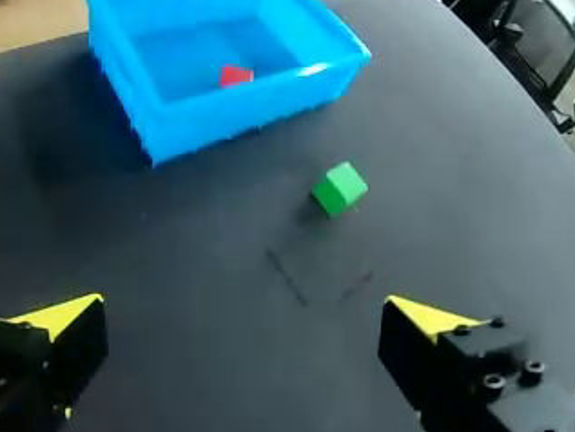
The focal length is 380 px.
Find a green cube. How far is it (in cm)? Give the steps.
Position in the image: (343, 186)
Edge pixels: (320, 204), (358, 173)
Size in the image = √((358 - 320)² + (204 - 173)²) = 49 px
Actual size ≈ 4.1 cm
Distance = focal length · actual size / size in the image = 380 · 4.1 / 49 = 31.8 cm
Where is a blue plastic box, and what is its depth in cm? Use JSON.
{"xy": [165, 31], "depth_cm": 38.3}
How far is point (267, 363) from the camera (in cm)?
23.2
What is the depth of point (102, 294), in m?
0.23
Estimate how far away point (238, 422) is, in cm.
20.4
